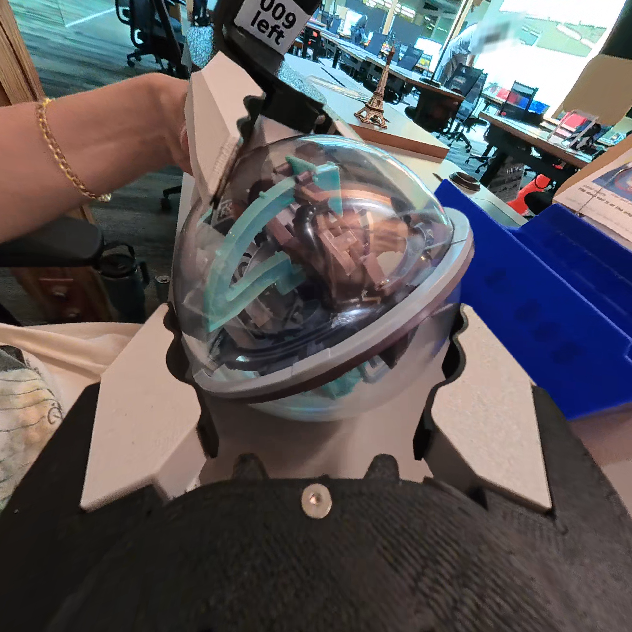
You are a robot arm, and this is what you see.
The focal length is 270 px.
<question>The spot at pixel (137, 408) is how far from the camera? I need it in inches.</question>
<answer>3 inches.</answer>
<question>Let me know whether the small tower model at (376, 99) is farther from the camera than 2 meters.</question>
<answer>No</answer>
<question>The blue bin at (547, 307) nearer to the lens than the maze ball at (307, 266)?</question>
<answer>No</answer>
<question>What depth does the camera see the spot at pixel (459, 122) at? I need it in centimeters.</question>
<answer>About 437 centimeters from the camera.</answer>
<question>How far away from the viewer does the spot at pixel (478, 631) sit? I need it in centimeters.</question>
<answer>Somewhere near 4 centimeters.</answer>
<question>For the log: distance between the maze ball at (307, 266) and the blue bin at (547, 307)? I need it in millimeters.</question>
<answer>The distance is about 238 millimeters.</answer>
